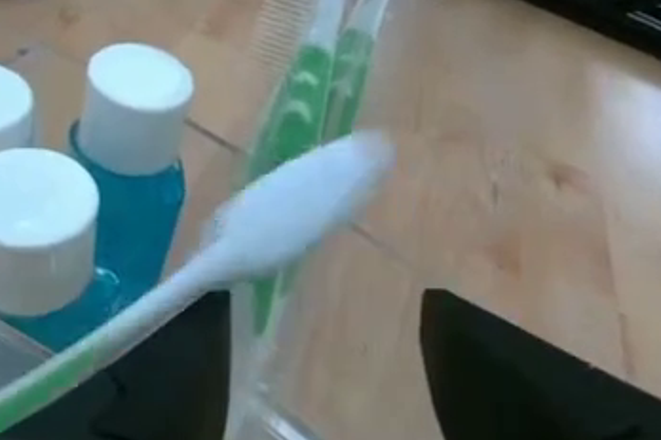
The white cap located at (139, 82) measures 0.021 m across.
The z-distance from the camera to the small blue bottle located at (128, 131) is 0.126 m.
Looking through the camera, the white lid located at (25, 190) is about 0.102 m away.
